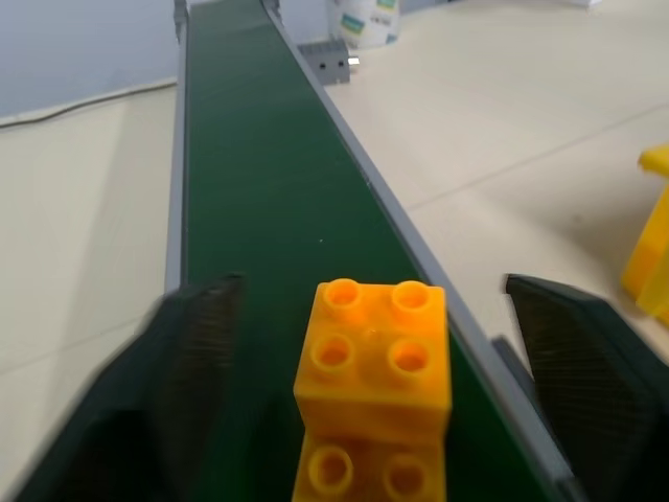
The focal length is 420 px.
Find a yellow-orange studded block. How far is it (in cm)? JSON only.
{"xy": [374, 355], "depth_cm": 8.5}
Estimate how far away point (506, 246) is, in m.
0.240
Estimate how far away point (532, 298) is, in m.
0.091
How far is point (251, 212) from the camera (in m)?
0.165
